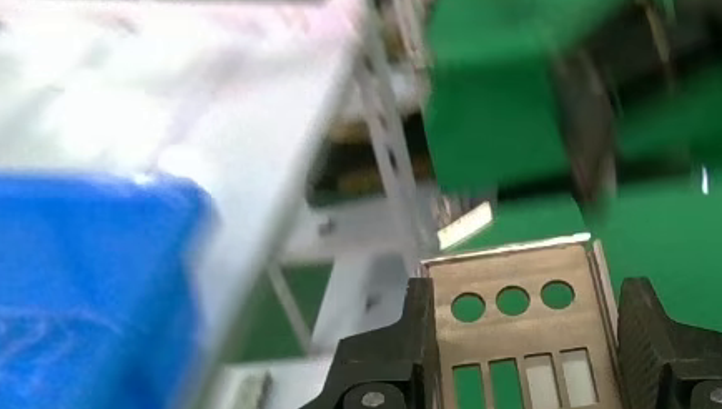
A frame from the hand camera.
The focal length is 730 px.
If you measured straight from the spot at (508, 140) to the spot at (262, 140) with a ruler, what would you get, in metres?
0.937 m
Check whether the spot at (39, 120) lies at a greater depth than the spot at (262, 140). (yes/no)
yes
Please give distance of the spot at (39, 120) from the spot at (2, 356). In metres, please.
0.257 m
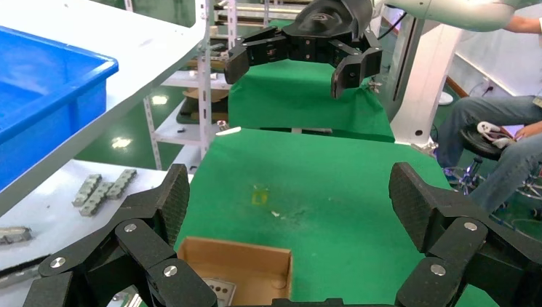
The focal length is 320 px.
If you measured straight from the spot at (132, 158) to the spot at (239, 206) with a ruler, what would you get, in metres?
1.734 m
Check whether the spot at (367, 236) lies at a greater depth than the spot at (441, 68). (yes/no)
no
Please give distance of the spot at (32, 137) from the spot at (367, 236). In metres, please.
0.545 m
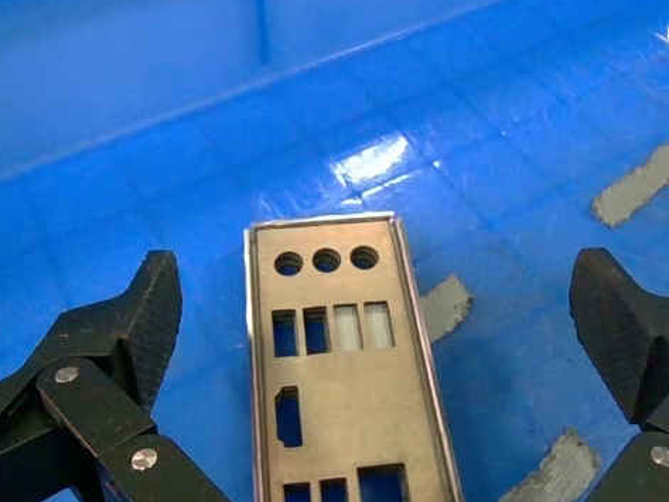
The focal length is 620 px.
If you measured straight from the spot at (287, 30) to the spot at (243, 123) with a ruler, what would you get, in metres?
0.040 m
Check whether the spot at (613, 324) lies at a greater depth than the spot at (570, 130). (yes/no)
no
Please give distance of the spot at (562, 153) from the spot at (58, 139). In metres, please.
0.184 m
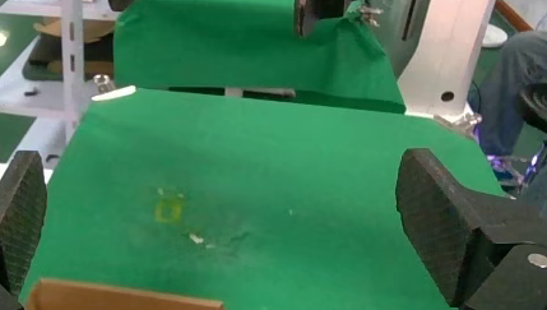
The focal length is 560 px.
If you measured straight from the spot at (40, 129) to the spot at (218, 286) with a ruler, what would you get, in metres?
1.578 m
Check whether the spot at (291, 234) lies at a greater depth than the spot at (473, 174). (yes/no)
no
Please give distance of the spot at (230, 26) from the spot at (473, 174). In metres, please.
0.729 m
